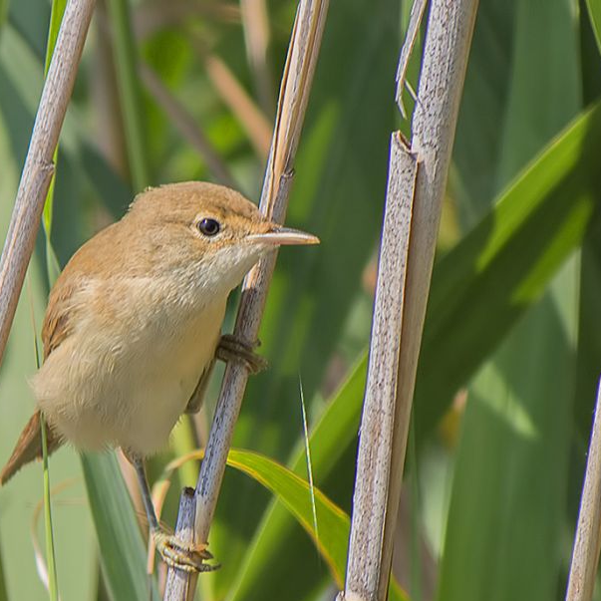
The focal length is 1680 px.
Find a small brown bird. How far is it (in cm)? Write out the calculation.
Pixel: (146, 330)
Opposite edges: (1, 483), (211, 185)
Span in pixels = sqrt((211 - 1)^2 + (483 - 185)^2) = 365 px
True span ≈ 6.9 cm
Distance from the camera = focal length * true span / span in pixels = 1680 * 6.9 / 365 = 31.8 cm
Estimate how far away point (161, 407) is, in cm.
32.1
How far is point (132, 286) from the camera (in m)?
0.32
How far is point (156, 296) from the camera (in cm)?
31.2
